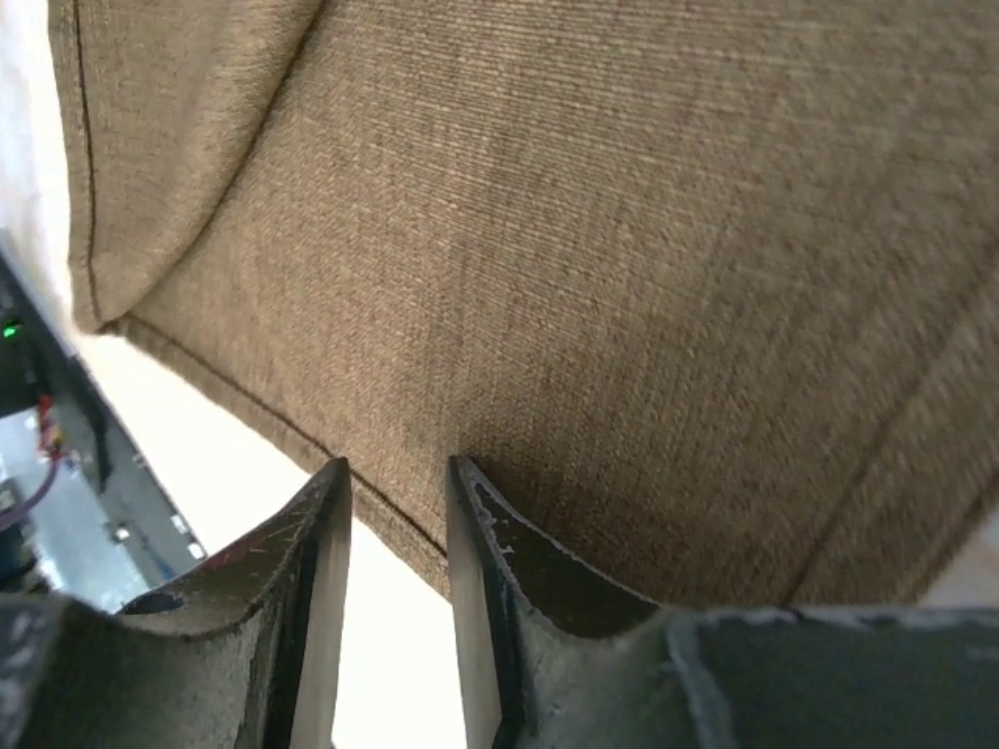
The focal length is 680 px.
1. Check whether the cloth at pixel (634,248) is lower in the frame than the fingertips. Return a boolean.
False
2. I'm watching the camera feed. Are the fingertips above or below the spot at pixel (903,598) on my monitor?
Above
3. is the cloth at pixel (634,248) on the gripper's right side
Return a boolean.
True
